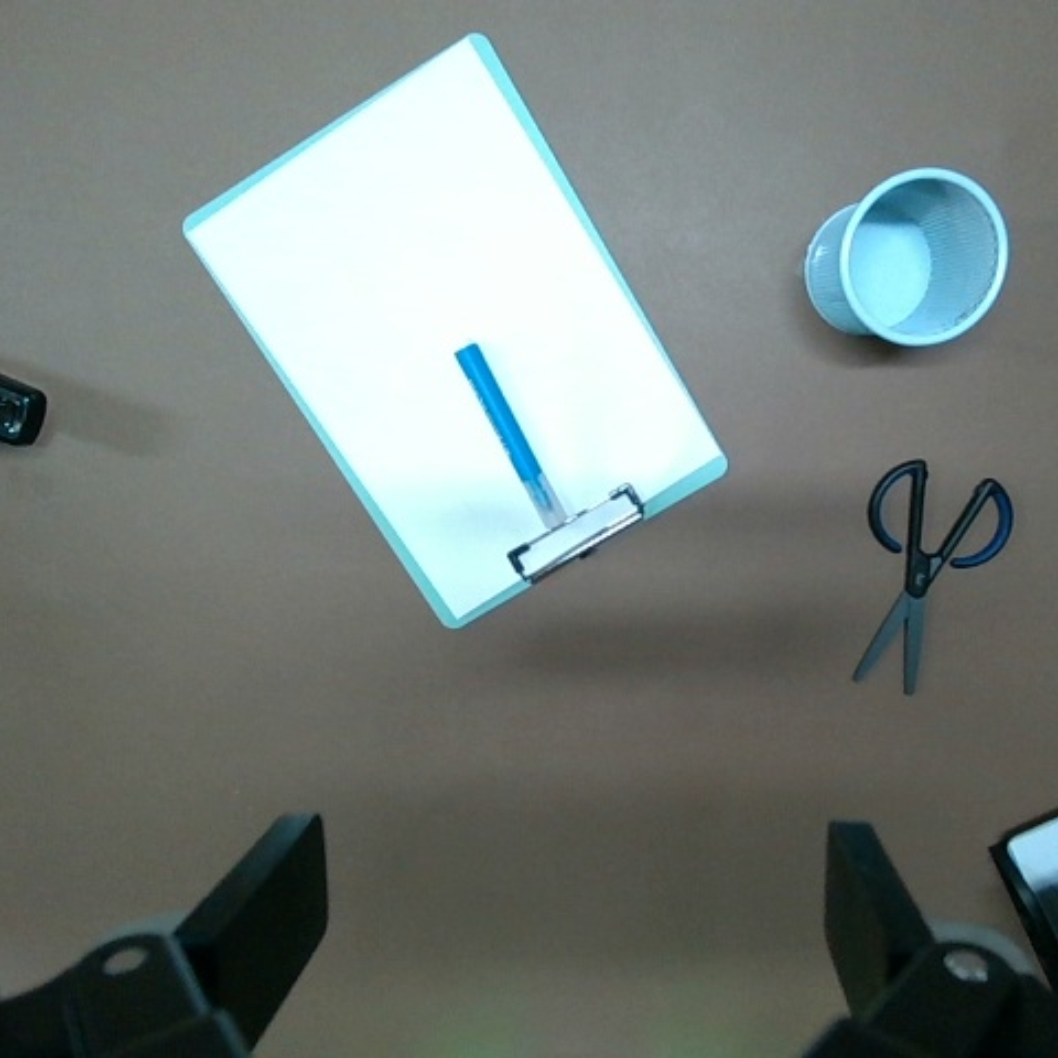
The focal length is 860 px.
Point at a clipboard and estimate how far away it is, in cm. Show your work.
Pixel: (417, 232)
Endpoints: (317, 433), (604, 248)
Size in the image = sqrt((604 - 317)**2 + (433 - 248)**2) = 341 px
Physical size ~ 22.1 cm
Depth = focal length * physical size / size in the image = 860 * 22.1 / 341 = 55.7 cm
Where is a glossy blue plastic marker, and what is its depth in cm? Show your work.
Pixel: (470, 358)
Endpoints: (465, 347), (558, 525)
Size in the image = sqrt((558 - 465)**2 + (525 - 347)**2) = 201 px
Physical size ~ 12.8 cm
Depth = focal length * physical size / size in the image = 860 * 12.8 / 201 = 54.8 cm
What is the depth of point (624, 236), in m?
0.535
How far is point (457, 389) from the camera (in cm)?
55.0
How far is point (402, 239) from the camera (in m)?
0.531
